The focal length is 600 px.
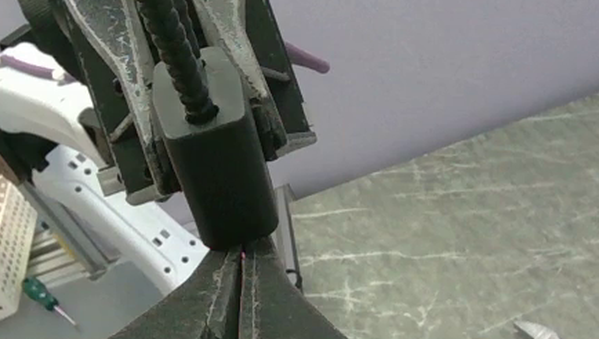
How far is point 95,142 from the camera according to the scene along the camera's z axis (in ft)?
1.237

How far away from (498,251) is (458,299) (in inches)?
2.90

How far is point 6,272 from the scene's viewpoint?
2.832ft

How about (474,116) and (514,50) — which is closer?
(514,50)

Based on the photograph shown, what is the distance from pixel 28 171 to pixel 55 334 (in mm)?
364

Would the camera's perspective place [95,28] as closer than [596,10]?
Yes

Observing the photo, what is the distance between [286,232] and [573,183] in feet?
1.149

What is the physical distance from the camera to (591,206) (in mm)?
662

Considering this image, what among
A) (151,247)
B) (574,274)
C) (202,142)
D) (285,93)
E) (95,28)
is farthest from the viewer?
(574,274)

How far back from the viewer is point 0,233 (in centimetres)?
89.7

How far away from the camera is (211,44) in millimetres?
164

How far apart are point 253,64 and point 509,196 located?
23.53 inches

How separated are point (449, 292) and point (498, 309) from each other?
0.179ft

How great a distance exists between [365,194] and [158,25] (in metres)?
0.707

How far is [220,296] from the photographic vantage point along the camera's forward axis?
3.83 inches

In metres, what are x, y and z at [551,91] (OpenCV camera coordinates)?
(0.337, -0.105, 0.820)

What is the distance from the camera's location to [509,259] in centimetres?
64.5

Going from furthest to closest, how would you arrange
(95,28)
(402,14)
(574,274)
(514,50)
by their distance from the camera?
(514,50) > (402,14) > (574,274) > (95,28)

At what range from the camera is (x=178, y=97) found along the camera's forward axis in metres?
0.126

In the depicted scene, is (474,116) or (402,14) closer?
(402,14)

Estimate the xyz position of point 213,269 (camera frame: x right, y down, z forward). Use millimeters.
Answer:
(-17, 19, 113)

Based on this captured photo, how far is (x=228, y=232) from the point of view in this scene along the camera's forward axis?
12.8 centimetres

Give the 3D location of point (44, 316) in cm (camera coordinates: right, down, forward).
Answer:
(-36.6, 21.1, 83.9)
